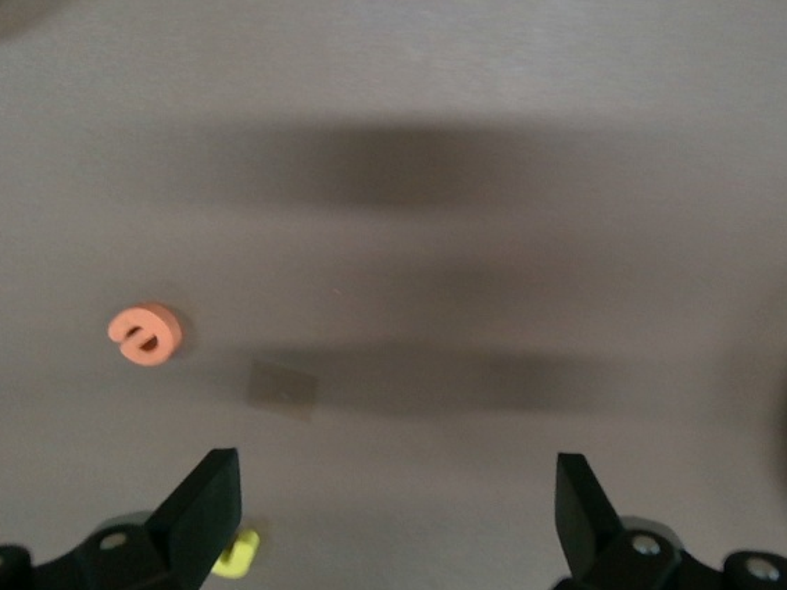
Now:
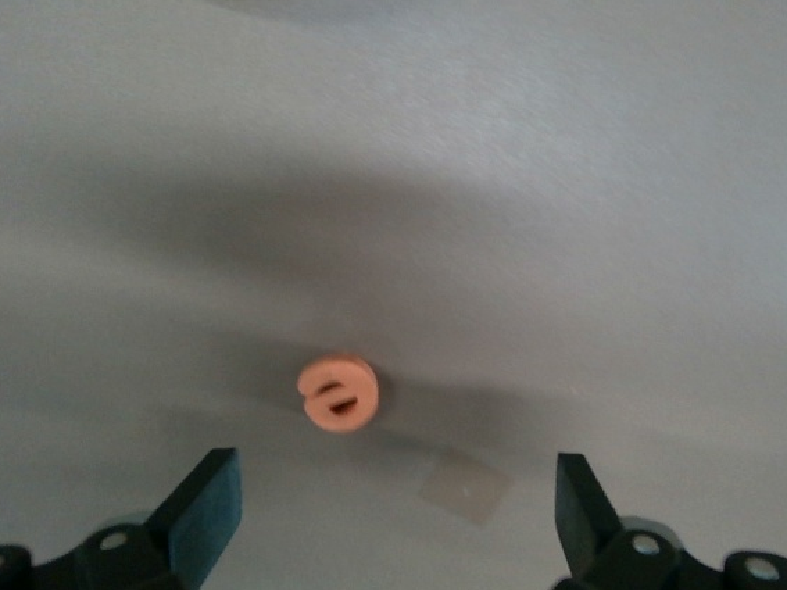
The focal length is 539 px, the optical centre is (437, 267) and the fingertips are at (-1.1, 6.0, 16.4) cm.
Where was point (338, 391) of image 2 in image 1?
[140, 333]
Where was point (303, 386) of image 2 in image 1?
[112, 332]
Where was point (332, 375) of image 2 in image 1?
[131, 322]
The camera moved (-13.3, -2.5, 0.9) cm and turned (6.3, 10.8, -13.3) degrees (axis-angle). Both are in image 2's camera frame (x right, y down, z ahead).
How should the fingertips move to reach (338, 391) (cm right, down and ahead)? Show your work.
In image 1: (140, 333)
Lens distortion: small
With the camera's turn undone = (140, 333) rotated by (-6.3, -10.8, 13.3) degrees = (-31, 313)
Shift in x = -31 − 338 = -369 px
Pixels from centre = -31 − 437 = -468 px
Depth = (focal length × move right − pixels from centre × move ahead) / shift = (539 × (-13.3) − (-468) × 0.9) / (-369) = (-7168.7 − (-421.2)) / (-369) = -6747.5 / (-369) = 18.3 cm
Right of the camera = (x − centre x) × depth / focal length = (338 − 437) × 18.3 / 539 = -3.4 cm
Down from the camera = (y − centre y) × depth / focal length = (391 − 267) × 18.3 / 539 = 4.2 cm
From the fingertips = (right, down, depth) − fingertips = (-3.4, 4.2, 18.3) − (-1.1, 6.0, 16.4) = (-2.3, -1.8, 1.9) cm
Between the fingers? no
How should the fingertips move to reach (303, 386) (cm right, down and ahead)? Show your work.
In image 1: (112, 332)
Lens distortion: small
With the camera's turn undone = (112, 332) rotated by (-6.3, -10.8, 13.3) degrees = (-67, 304)
Shift in x = -67 − 303 = -370 px
Pixels from centre = -67 − 437 = -504 px
Depth = (focal length × move right − pixels from centre × move ahead) / shift = (539 × (-13.3) − (-504) × 0.9) / (-370) = (-7168.7 − (-453.6)) / (-370) = -6715.1 / (-370) = 18.1 cm
Right of the camera = (x − centre x) × depth / focal length = (303 − 437) × 18.1 / 539 = -4.5 cm
Down from the camera = (y − centre y) × depth / focal length = (386 − 267) × 18.1 / 539 = 4.0 cm
From the fingertips = (right, down, depth) − fingertips = (-4.5, 4.0, 18.1) − (-1.1, 6.0, 16.4) = (-3.4, -2.0, 1.7) cm
Between the fingers? no
